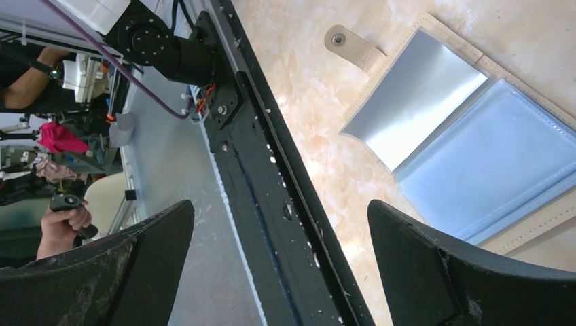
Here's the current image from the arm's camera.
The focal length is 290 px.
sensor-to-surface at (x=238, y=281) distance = 40.4 centimeters
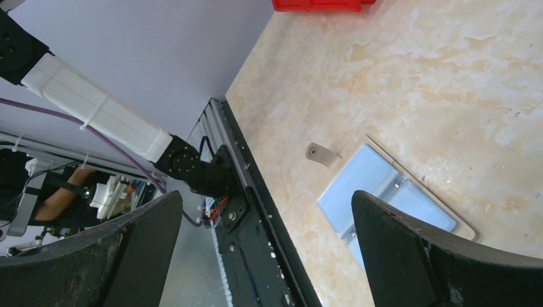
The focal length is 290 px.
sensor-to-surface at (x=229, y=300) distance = 44.5 centimeters
